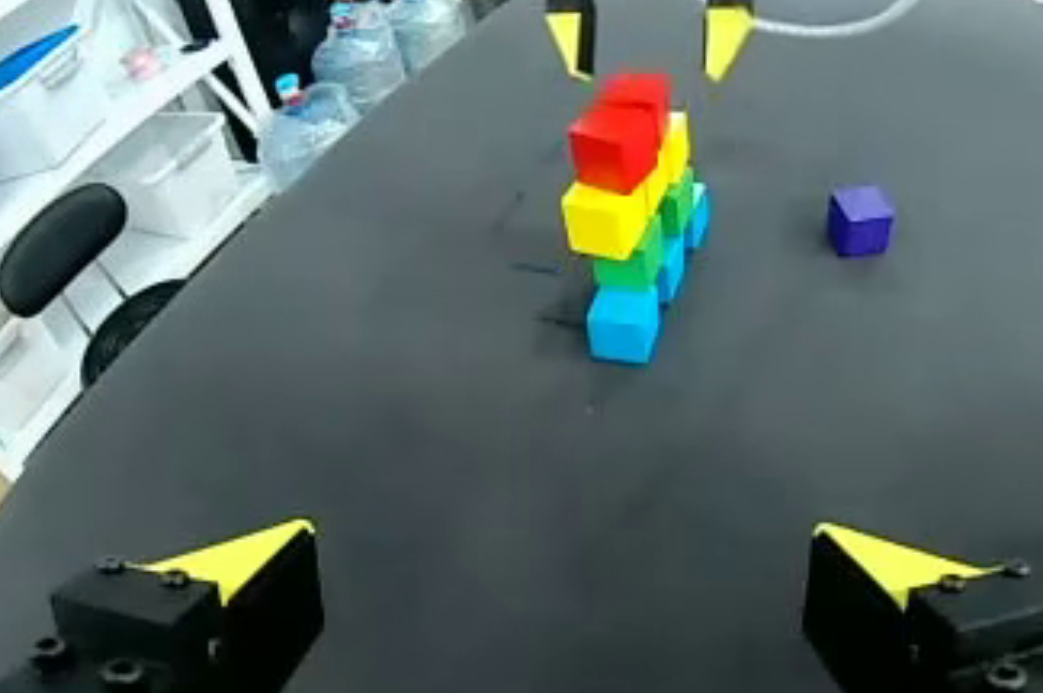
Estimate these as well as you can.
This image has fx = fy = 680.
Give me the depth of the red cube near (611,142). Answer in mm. about 301 mm
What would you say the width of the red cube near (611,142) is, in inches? about 1.6 in
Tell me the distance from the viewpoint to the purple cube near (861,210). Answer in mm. about 372 mm
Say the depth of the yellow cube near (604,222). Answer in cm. about 31.4 cm
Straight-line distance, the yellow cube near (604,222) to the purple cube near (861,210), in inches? about 6.7 in
